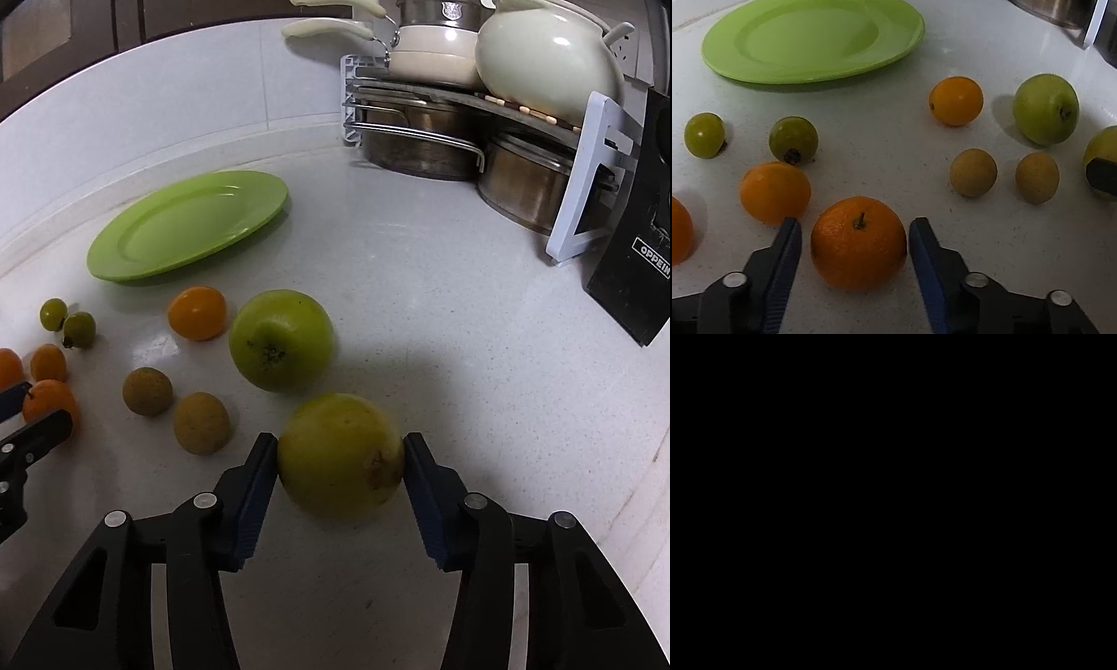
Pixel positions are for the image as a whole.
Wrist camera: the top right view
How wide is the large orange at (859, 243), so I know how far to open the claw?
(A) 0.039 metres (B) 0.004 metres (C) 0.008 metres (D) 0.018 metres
A
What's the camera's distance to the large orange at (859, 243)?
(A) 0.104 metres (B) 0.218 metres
A
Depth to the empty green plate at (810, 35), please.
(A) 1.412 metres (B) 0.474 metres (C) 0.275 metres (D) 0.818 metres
C
